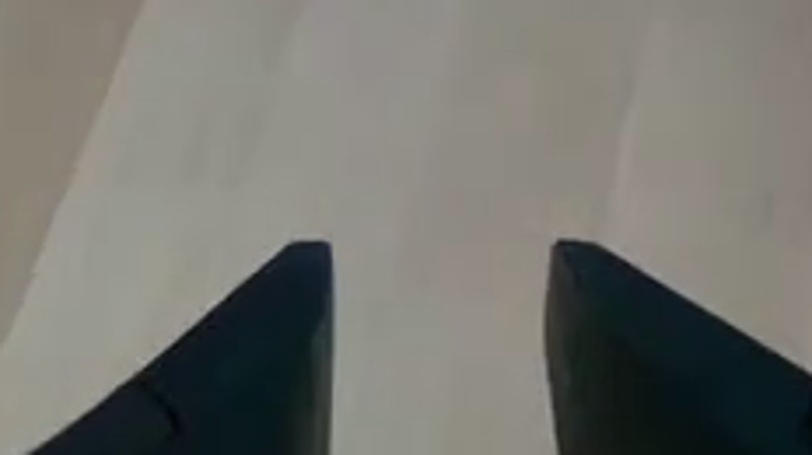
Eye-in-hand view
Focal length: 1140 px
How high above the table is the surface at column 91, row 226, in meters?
0.00 m

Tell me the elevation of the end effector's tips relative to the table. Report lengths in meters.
0.16 m

